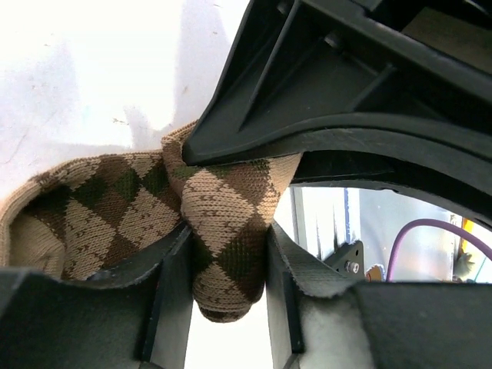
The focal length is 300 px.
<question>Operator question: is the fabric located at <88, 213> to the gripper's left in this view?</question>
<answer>yes</answer>
